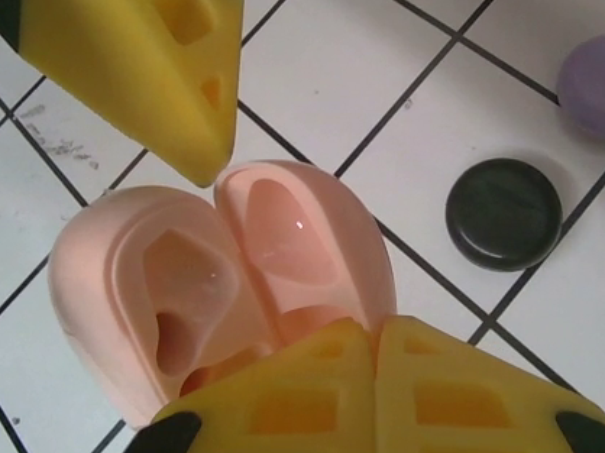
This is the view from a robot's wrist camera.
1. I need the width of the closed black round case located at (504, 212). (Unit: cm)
Best guess: 4.9 cm.
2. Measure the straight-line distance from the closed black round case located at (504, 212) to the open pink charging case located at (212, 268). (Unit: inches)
That's roughly 7.0 in.
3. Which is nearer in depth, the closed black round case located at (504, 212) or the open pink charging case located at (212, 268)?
That's the open pink charging case.
